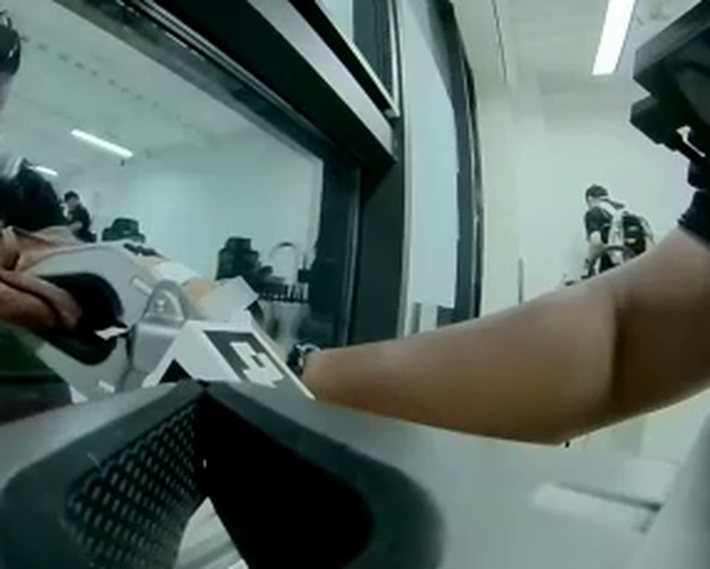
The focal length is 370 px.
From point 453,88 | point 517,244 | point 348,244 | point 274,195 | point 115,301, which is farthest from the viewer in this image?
point 517,244

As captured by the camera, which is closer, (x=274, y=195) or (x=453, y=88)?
(x=274, y=195)

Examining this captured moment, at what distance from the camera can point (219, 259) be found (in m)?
0.50

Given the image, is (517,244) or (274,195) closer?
(274,195)

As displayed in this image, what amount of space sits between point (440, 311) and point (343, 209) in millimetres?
1267

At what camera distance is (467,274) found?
2.38m

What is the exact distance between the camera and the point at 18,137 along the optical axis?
0.728 ft

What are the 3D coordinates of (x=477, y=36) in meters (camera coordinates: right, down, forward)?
(1.135, -1.906, 2.775)

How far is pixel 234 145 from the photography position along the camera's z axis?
495mm

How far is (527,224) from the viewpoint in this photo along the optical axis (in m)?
3.15

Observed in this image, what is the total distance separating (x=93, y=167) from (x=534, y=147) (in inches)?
141.09

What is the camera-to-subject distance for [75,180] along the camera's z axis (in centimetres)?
28.2

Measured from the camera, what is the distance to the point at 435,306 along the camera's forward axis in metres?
1.81

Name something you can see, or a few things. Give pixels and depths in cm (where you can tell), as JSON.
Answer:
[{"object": "cloth", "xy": [21, 296], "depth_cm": 16.1}, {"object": "glass", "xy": [31, 68]}]

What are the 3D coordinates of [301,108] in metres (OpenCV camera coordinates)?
(-0.072, -0.281, 0.561)

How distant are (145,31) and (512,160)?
327.5 cm

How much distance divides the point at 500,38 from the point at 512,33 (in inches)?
4.33

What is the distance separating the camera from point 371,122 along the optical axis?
0.66m
